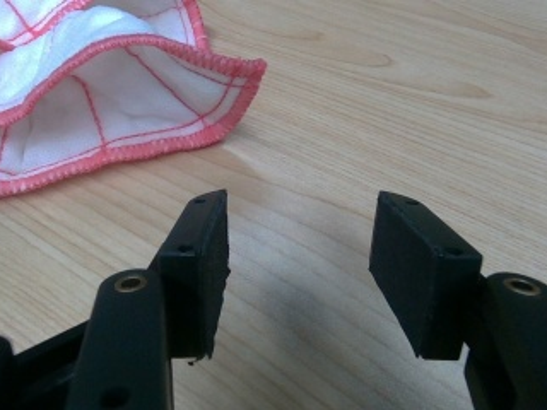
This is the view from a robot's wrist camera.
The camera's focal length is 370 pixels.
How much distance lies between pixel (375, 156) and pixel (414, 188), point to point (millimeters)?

22 millimeters

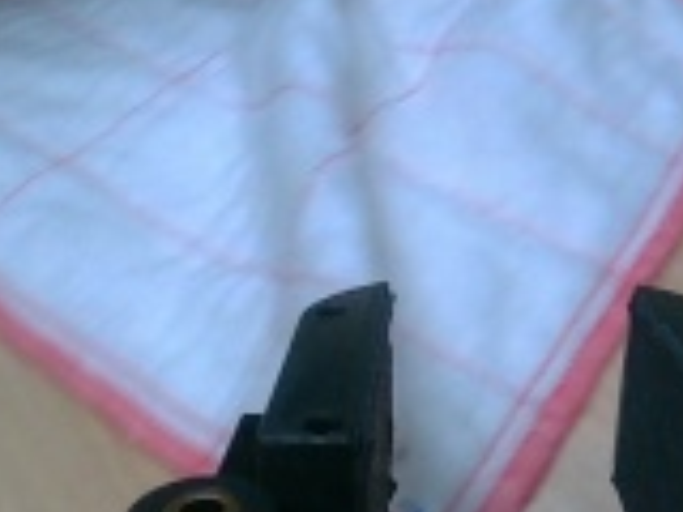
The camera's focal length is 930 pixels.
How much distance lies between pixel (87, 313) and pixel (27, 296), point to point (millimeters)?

16 millimeters

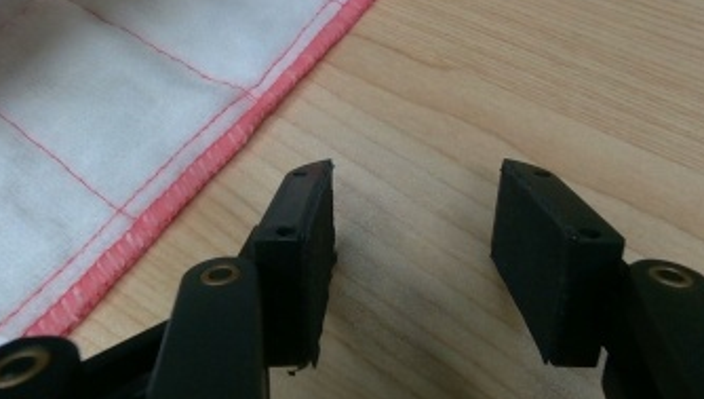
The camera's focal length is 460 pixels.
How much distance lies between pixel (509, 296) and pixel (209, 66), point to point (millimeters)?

109 millimeters

